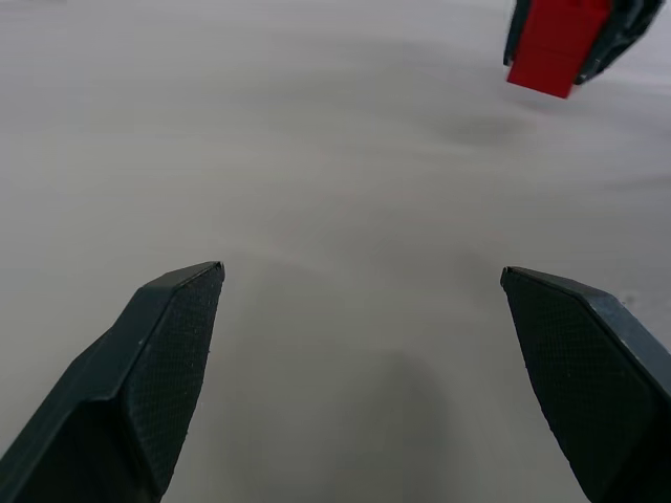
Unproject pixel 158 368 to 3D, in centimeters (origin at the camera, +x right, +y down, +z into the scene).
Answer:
(-2.9, 1.9, 6.6)

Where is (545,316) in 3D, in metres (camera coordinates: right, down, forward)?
(0.042, 0.013, 0.082)

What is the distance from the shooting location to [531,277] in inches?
3.61

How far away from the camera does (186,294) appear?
0.073m

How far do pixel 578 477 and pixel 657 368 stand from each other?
25 mm

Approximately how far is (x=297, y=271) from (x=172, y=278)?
5.0 centimetres

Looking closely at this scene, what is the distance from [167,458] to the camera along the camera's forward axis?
67 mm

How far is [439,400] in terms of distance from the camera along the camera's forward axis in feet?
0.321

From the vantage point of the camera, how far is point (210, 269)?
92 millimetres

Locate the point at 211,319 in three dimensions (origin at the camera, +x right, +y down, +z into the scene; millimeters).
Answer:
(-28, 15, 91)

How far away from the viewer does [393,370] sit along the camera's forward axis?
4.10 inches

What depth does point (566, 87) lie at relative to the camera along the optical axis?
0.635 feet

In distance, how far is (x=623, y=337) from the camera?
6.4 centimetres

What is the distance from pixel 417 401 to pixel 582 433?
37 mm

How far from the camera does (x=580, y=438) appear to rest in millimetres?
69

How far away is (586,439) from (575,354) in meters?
0.014
